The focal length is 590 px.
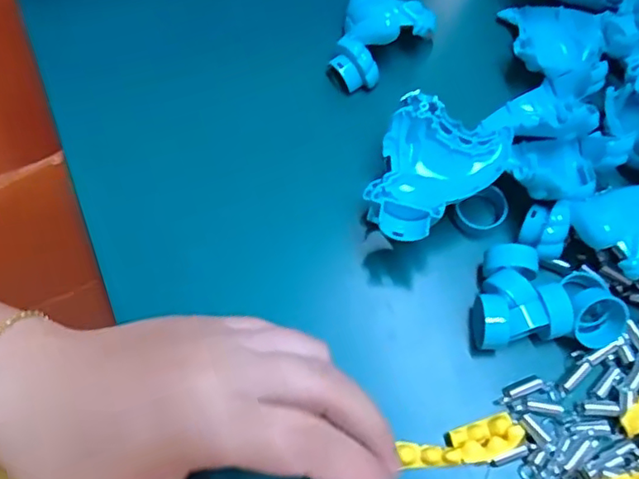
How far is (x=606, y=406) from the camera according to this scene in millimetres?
260

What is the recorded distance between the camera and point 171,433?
20.0cm

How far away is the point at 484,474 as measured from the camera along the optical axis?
0.261m

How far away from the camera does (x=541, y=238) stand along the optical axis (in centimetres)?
27.6

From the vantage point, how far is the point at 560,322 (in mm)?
262

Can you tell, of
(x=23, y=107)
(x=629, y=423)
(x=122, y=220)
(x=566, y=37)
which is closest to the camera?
(x=629, y=423)

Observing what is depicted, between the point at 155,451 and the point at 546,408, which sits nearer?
the point at 155,451

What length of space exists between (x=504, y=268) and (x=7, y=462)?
215 mm

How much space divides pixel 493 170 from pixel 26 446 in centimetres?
22.6

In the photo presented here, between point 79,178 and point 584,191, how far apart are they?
0.418 meters

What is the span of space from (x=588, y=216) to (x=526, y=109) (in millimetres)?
78

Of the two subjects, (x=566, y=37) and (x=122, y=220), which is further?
(x=122, y=220)

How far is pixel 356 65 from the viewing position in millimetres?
324

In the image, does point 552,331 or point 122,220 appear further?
point 122,220

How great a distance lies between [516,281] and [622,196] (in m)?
0.069

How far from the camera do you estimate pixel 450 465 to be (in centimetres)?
25.4

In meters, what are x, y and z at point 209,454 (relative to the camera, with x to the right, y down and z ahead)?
(-0.037, 0.072, 0.200)

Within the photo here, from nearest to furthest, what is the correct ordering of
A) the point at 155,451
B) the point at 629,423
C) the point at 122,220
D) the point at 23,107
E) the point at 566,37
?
the point at 155,451
the point at 629,423
the point at 566,37
the point at 122,220
the point at 23,107

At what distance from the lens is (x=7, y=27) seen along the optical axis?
0.753m

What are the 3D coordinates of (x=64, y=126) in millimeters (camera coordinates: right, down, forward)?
(-209, -93, 494)

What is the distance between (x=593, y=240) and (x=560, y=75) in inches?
4.01

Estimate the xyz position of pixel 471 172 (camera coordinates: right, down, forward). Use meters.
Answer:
(0.074, -0.033, 0.285)

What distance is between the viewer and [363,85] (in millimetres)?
331
